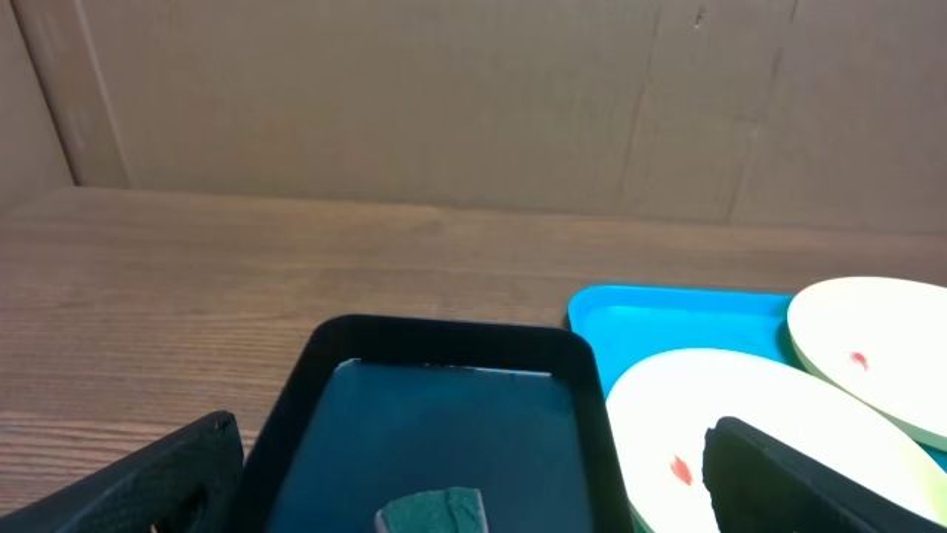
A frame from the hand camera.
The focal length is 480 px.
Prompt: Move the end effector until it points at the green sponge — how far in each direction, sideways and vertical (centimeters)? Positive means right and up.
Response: [-1.6, -12.9]

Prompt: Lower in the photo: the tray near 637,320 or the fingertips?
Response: the fingertips

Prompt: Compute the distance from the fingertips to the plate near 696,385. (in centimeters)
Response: 28.2

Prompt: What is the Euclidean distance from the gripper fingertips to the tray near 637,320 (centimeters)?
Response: 34.9

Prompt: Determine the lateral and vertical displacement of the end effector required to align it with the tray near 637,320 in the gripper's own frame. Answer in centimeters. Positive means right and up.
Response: [14.0, -15.1]

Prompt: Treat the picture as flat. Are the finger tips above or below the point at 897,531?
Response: above

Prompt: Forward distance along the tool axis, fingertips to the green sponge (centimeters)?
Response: 8.0

